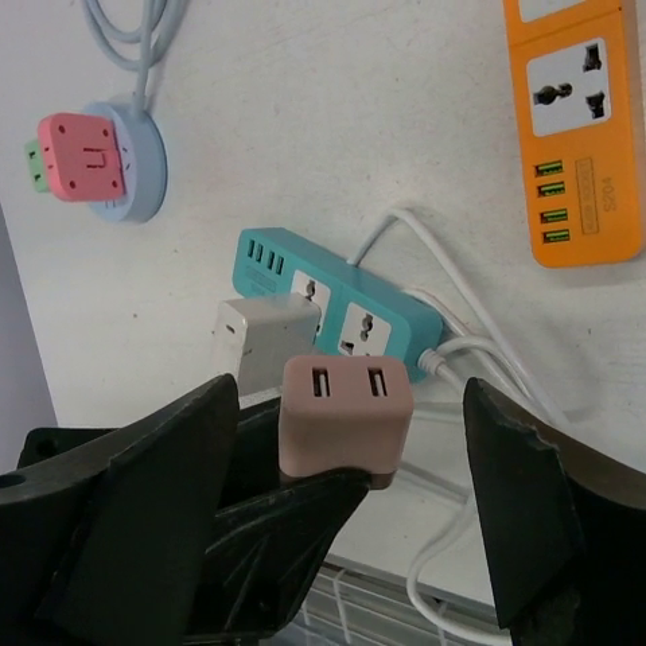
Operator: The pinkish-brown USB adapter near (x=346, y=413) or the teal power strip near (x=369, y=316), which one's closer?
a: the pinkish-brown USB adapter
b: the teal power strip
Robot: a
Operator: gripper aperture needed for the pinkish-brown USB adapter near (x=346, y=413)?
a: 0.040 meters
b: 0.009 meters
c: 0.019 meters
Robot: a
